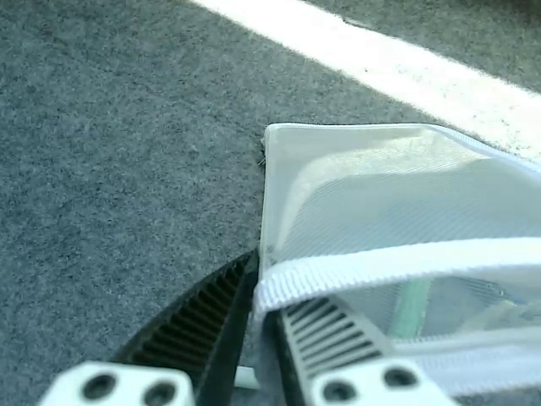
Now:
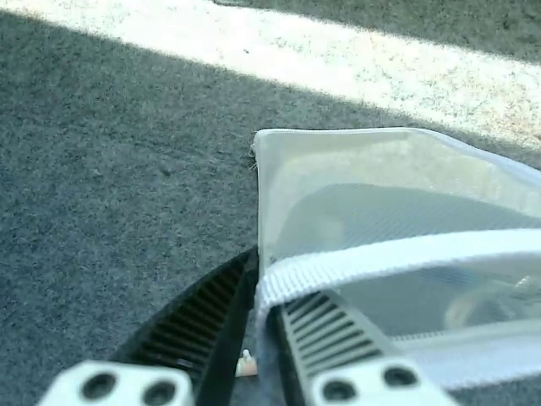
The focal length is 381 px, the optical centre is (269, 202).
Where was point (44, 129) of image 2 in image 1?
[155, 98]
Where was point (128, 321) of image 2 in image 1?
hidden
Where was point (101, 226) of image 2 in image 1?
[185, 200]
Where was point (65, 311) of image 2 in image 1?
[126, 276]
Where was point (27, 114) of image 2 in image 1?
[142, 81]
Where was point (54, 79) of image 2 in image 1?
[176, 56]
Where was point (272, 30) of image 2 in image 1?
[395, 57]
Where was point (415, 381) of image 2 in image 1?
on the gripper
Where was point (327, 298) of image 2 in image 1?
on the gripper
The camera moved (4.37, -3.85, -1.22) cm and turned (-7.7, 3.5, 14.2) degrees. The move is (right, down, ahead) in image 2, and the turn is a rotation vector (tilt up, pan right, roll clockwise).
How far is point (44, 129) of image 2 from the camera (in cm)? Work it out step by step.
Match in image 1: (155, 98)
Lens distortion: small
Without the rotation = (155, 98) rotated by (7.7, -3.5, -14.2) degrees = (94, 75)
Parallax in y = 75 - 129 = -54 px
Pixels from centre = 75 - 202 = -127 px
Depth = (focal length × move down - pixels from centre × move ahead) / parallax = (381 × (-3.85) - (-127) × (-1.22)) / (-54) = (-1466.85 - 154.94) / (-54) = -1621.79 / (-54) = 30.0 cm
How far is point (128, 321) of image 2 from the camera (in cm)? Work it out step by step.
Match in image 1: hidden, so can't triangulate
Estimated depth ≈ 27.7 cm
